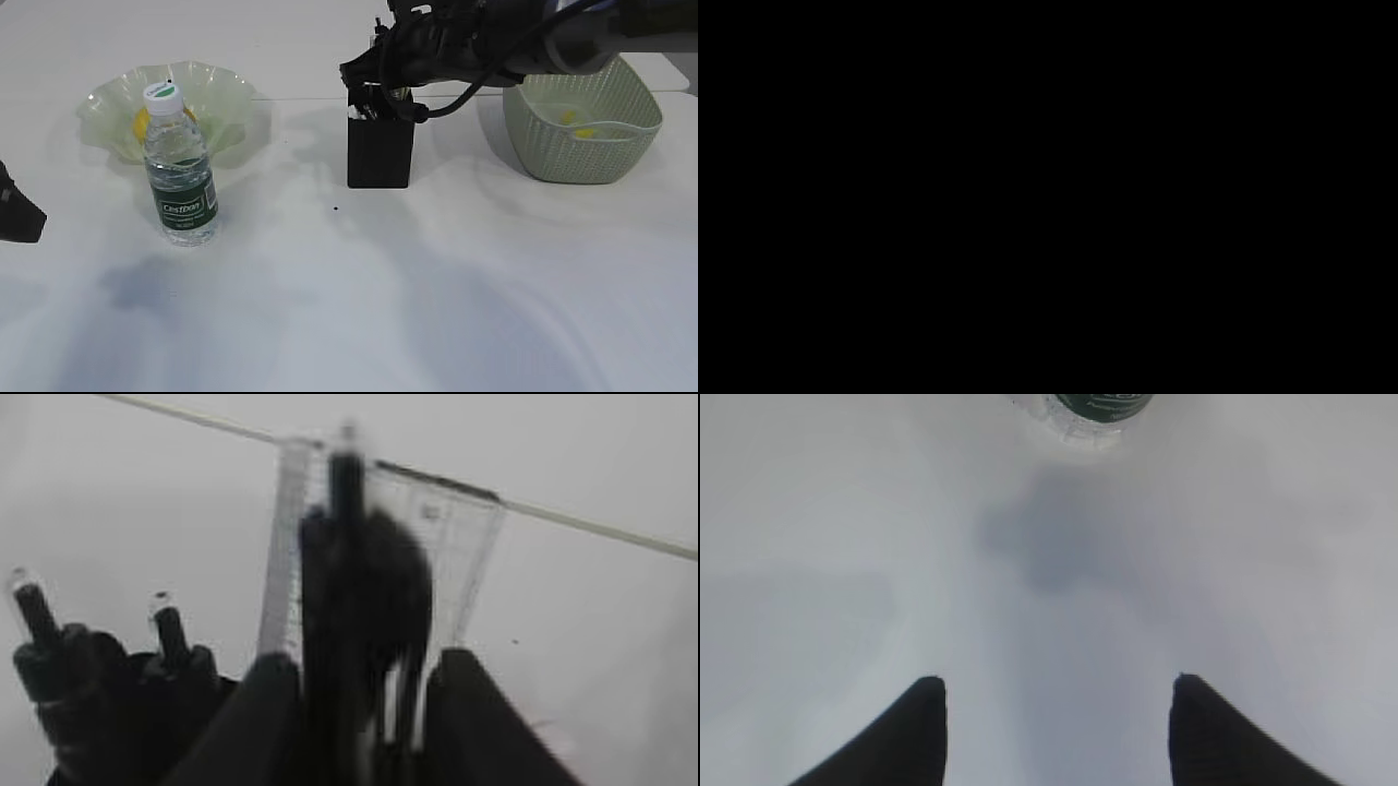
State the distance between the gripper fingertips and the dark pen seen at <349, 558>. Tell me briefly.
Answer:
Measured from the fingertips, the dark pen seen at <349, 558> is 0.021 m away.
